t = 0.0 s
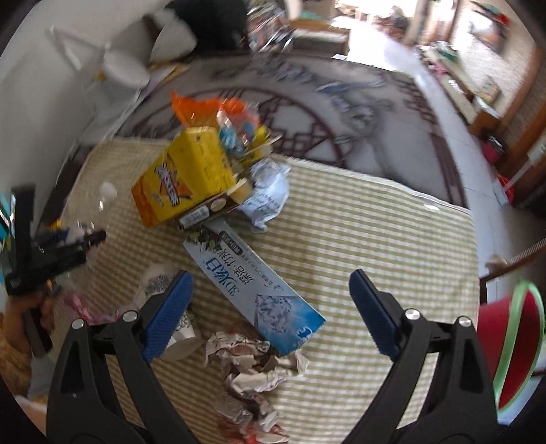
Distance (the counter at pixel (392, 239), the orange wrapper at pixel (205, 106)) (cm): 26.6
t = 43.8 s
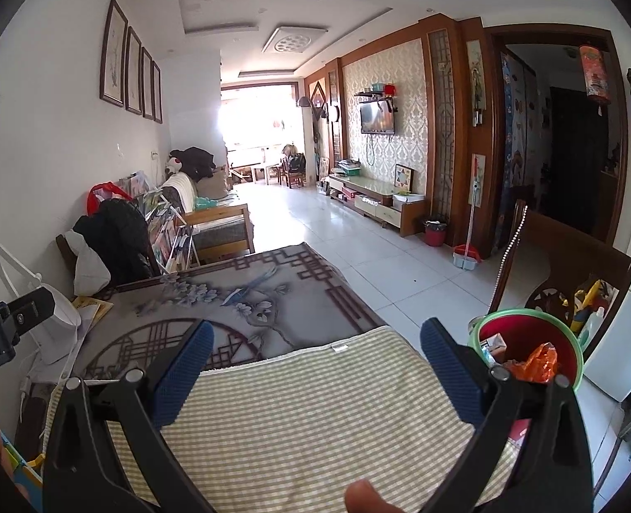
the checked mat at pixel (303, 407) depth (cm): 32.8
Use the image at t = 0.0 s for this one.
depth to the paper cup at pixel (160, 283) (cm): 17.8
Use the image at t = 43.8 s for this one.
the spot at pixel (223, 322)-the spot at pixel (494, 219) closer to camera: spot at pixel (223, 322)
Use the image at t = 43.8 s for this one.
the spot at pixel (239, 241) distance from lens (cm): 214.6
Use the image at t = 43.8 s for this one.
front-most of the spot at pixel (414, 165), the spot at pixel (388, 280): spot at pixel (388, 280)
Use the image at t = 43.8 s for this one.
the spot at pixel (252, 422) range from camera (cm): 30.4
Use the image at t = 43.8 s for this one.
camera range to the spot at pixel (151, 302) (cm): 57.9
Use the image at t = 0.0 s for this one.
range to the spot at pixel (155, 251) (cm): 23.1
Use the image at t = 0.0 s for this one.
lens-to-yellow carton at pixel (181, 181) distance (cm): 16.5
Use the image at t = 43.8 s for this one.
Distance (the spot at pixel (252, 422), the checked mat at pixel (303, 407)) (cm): 7.9
